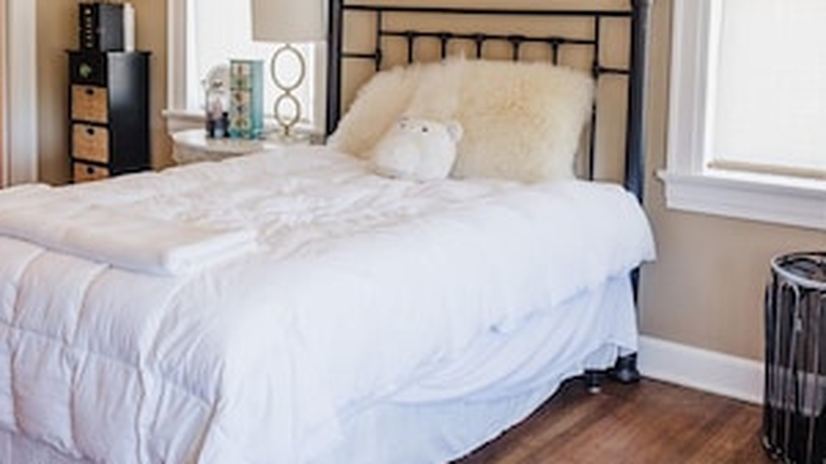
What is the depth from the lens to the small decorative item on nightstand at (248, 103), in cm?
468.4
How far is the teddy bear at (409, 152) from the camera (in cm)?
348.0
